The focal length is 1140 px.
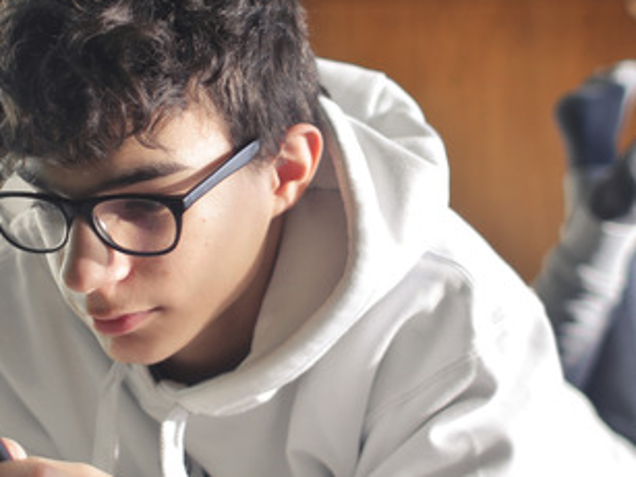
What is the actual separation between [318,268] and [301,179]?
82 mm

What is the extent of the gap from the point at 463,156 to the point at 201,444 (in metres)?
1.18

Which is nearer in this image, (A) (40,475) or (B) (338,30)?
(A) (40,475)

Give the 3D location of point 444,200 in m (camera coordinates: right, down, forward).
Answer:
(0.11, -0.03, 1.05)

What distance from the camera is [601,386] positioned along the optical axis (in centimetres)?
166

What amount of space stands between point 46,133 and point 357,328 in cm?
32

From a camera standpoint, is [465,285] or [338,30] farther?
[338,30]

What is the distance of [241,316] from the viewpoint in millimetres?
1077

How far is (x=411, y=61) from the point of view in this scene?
2.16 m

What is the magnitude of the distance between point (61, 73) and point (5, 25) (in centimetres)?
11

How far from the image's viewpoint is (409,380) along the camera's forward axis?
0.98 meters

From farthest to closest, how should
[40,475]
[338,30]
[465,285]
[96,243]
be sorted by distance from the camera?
[338,30], [465,285], [96,243], [40,475]

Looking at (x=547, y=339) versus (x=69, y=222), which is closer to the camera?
(x=69, y=222)

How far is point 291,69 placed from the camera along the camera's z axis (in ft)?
3.44

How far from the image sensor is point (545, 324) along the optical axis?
1.08m

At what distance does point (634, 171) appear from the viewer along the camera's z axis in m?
1.71

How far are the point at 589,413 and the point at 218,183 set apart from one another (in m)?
0.74

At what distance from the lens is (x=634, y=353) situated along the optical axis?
65.8 inches

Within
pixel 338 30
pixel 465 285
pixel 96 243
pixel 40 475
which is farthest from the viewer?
pixel 338 30

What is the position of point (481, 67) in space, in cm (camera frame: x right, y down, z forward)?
(30, -31, 217)

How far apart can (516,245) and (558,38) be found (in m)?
0.40

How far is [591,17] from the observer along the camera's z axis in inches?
88.1

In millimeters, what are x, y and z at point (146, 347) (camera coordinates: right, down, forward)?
(-140, 88, 911)
